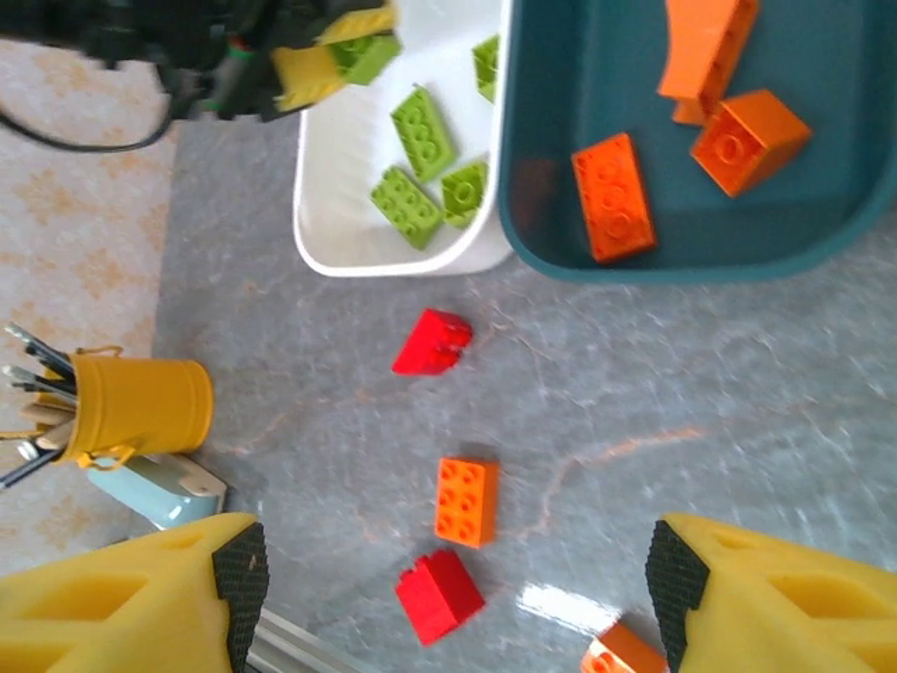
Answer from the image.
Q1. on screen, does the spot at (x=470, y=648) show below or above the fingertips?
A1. Below.

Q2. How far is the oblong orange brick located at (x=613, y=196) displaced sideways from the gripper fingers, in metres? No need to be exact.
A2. 0.09 m right.

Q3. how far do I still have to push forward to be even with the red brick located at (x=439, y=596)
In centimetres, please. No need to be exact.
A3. 15 cm.

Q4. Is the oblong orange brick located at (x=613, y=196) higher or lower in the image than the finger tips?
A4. Higher.

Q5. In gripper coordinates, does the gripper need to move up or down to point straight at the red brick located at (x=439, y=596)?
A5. Down.

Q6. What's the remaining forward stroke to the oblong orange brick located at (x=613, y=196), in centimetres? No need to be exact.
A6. 23 cm.

